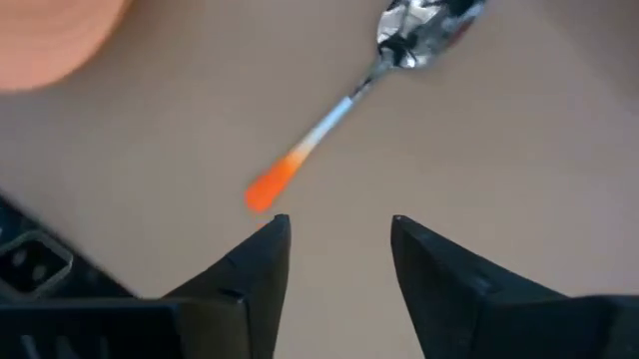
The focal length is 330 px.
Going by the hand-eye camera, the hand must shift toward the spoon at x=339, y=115 up.
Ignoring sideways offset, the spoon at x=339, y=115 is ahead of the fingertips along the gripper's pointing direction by 7.6 centimetres.
